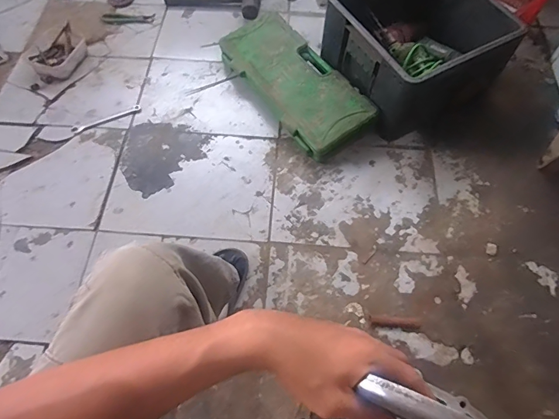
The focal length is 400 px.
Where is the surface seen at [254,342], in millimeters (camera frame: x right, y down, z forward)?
(-18, 99, 302)

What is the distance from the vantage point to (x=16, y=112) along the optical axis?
1115 mm

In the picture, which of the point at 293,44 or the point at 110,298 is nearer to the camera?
the point at 110,298

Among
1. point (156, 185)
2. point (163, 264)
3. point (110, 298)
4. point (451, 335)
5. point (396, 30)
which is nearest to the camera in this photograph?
point (110, 298)

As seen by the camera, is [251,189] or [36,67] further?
[36,67]

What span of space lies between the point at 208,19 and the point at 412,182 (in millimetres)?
836

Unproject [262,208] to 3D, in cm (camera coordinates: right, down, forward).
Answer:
(-4.1, -0.2, 97.3)

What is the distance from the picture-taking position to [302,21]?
4.216 ft

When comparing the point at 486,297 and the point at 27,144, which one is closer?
the point at 486,297

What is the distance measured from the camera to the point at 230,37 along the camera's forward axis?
1144mm

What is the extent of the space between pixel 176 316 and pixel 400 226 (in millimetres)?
696

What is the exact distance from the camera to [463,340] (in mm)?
840

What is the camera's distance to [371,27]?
1.09 metres

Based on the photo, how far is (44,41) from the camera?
1.19m

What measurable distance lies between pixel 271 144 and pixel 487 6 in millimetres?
656

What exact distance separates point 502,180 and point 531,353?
1.341ft

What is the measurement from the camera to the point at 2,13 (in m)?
1.32

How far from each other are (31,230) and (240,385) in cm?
60.2

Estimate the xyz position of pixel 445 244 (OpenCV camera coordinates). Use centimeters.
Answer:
(38.4, 8.2, 93.5)

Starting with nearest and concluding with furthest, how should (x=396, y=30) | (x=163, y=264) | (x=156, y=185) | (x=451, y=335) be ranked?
1. (x=163, y=264)
2. (x=451, y=335)
3. (x=156, y=185)
4. (x=396, y=30)

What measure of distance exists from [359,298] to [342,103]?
0.48 meters

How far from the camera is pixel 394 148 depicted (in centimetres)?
105.6

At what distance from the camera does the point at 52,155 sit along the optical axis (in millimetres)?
1045
